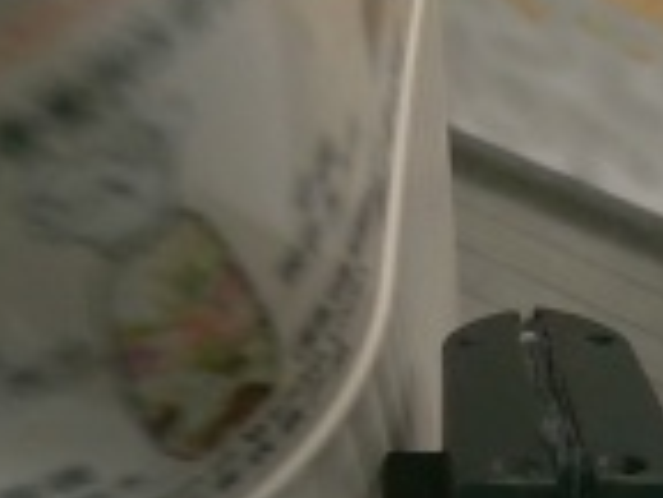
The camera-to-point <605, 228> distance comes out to 0.22 m.
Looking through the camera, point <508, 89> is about 0.22 m away.
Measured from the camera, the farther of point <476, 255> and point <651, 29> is point <476, 255>.
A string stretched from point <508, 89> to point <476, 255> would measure 0.04 m.
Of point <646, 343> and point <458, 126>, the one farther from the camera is point <458, 126>.
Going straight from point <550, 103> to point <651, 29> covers 0.03 m.
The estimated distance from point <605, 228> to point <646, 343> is 0.03 m.
